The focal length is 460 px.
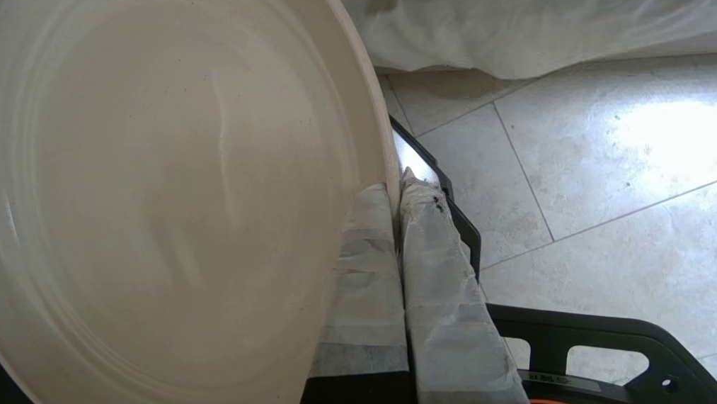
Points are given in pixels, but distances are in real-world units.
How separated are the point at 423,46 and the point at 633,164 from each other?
0.554 meters

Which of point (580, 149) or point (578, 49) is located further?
point (580, 149)

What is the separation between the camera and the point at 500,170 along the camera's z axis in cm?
99.5

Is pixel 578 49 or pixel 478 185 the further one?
pixel 478 185

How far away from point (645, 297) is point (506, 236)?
1.007ft

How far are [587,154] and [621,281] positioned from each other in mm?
277

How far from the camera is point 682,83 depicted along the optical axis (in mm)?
881

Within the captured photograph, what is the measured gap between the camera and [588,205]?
0.951 m

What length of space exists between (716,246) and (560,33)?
2.018 ft

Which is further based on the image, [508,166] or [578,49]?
[508,166]

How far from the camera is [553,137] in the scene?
958mm

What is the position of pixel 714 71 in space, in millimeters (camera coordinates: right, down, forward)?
(679, -249, 865)

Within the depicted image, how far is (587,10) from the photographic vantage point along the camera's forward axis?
1.790 ft

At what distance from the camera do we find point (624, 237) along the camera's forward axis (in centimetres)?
93.8

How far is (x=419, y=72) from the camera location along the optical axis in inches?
40.28

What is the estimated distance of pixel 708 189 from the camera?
0.886 metres

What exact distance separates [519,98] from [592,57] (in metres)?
0.311

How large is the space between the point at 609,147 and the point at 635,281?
11.21 inches

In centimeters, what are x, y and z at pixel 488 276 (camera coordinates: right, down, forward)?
(29.7, 17.1, 102.4)

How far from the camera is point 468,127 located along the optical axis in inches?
39.60

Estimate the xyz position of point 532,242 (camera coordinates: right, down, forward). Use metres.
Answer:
(0.383, 0.089, 0.991)
